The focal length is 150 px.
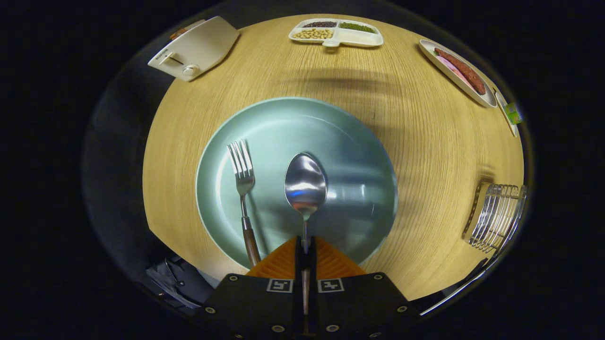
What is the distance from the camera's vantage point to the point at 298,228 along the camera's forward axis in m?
0.16

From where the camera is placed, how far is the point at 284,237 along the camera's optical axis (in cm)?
16.0

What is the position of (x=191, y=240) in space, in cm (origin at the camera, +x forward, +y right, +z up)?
(20.6, -21.4, -13.9)

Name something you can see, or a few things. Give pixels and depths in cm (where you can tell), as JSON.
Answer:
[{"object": "plate", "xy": [359, 141], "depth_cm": 13.3}, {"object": "spoon", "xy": [305, 186], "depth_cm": 14.9}, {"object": "counter", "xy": [439, 156]}, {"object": "wire cutlery holder", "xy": [496, 217]}]

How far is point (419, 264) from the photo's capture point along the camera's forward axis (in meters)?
0.14

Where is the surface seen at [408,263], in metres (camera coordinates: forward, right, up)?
(0.139, 0.137, -0.135)

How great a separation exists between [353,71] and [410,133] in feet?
0.38

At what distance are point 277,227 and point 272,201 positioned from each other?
34 millimetres

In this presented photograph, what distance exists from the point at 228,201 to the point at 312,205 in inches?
4.04

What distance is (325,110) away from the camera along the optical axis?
13.0 cm

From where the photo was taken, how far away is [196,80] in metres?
0.21

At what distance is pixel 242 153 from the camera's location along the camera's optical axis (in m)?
0.17

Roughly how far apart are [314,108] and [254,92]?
0.11 m

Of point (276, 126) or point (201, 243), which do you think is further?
point (201, 243)

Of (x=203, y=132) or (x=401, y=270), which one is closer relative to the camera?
(x=401, y=270)

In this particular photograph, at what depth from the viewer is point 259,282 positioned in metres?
0.06

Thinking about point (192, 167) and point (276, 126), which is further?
point (192, 167)

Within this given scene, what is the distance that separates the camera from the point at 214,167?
0.534ft
